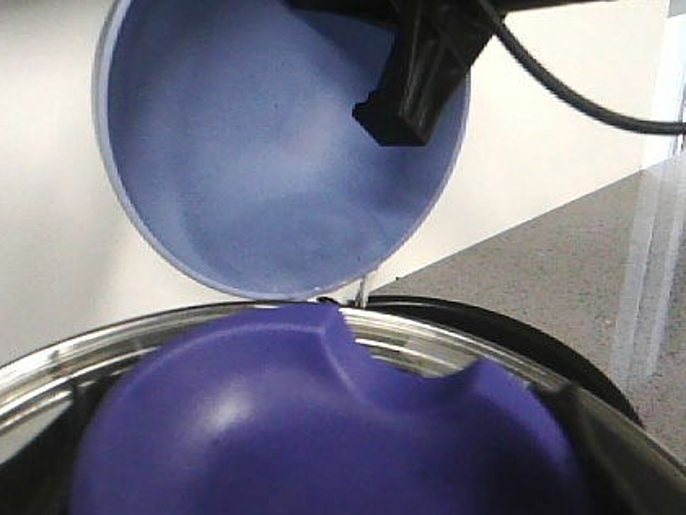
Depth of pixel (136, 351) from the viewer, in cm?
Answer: 17.9 cm
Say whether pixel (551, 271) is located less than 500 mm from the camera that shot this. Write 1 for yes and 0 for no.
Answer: 0
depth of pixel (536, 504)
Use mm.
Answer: 88 mm
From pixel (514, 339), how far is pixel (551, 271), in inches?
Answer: 13.5 in
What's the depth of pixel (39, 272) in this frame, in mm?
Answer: 457 mm
